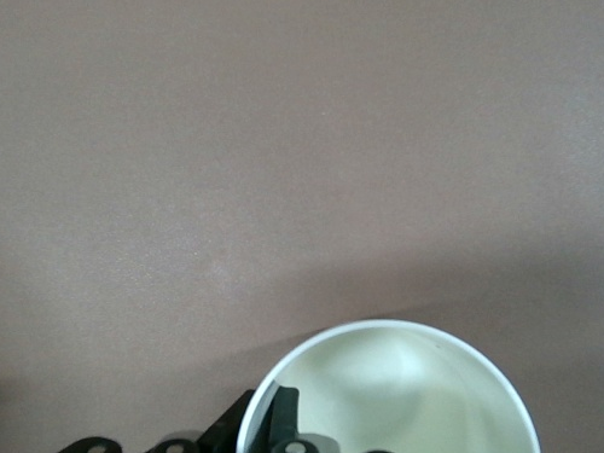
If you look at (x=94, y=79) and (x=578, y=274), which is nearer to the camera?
(x=578, y=274)

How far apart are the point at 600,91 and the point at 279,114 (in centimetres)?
13.6

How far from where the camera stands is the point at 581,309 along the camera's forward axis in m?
0.192

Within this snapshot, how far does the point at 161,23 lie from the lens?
21.6 centimetres

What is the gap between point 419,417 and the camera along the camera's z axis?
19.0 centimetres

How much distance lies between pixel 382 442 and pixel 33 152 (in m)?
0.203

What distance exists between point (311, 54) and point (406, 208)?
7.9 cm

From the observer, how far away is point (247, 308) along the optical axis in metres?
0.201

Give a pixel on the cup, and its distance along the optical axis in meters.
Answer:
(411, 419), 0.192 meters

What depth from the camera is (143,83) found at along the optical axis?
0.702ft

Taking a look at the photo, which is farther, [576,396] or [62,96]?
[62,96]

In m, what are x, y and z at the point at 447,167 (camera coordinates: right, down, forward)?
(0.062, -0.025, 0.202)

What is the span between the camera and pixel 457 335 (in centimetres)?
19.4

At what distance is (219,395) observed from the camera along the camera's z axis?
0.198 m

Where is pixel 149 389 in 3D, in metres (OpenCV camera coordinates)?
(-0.067, 0.072, 0.200)

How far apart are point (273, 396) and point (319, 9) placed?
0.541 feet

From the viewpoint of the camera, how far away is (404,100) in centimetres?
20.6
